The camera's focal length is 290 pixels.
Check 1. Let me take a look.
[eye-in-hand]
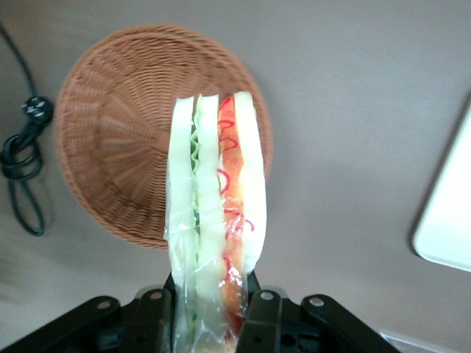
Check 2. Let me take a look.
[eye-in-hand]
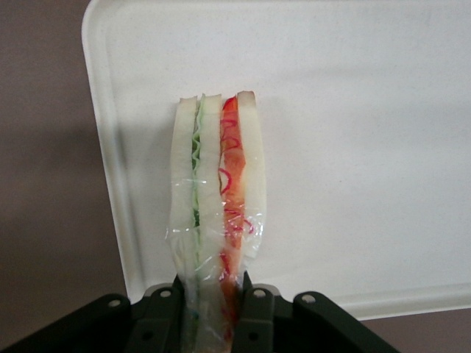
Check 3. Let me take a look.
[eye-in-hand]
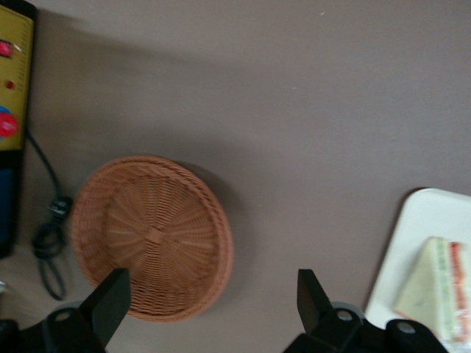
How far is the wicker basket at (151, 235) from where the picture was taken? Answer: Approximately 515 mm
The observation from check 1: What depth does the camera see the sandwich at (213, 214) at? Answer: Approximately 121 mm
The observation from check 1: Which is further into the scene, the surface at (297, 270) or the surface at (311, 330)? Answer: The surface at (297, 270)
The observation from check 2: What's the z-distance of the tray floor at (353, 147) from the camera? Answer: Approximately 220 mm
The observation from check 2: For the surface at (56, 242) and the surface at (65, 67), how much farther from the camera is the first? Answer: Approximately 33 mm
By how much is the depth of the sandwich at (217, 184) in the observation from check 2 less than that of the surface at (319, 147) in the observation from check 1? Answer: 284 mm
